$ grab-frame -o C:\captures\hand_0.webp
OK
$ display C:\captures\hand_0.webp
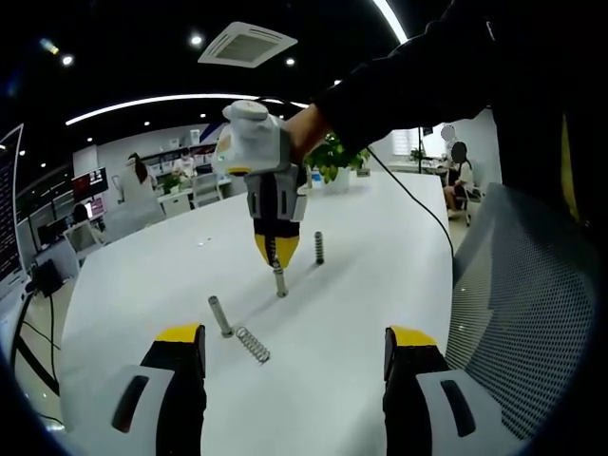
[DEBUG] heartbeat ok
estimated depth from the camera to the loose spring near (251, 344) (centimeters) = 20
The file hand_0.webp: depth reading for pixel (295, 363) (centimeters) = 18
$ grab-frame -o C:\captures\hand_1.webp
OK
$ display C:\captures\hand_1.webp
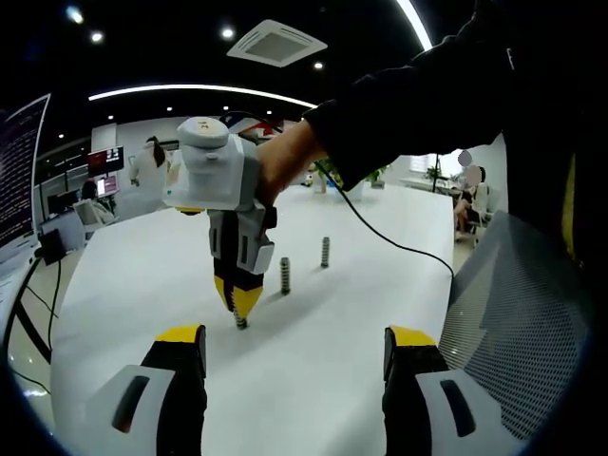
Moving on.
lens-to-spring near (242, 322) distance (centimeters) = 22
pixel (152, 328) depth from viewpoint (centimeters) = 20
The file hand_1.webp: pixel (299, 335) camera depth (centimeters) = 22
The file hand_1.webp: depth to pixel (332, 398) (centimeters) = 14
